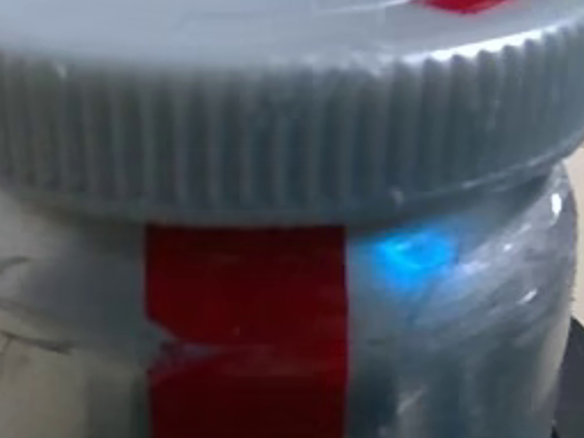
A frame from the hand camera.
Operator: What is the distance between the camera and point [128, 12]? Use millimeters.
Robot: Approximately 66 millimeters
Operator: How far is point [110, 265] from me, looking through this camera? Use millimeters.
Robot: Approximately 62 millimeters
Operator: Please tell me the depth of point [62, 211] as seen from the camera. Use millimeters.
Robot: Approximately 63 millimeters
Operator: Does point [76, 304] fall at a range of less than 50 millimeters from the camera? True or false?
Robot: False
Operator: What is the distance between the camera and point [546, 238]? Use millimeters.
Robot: Approximately 73 millimeters
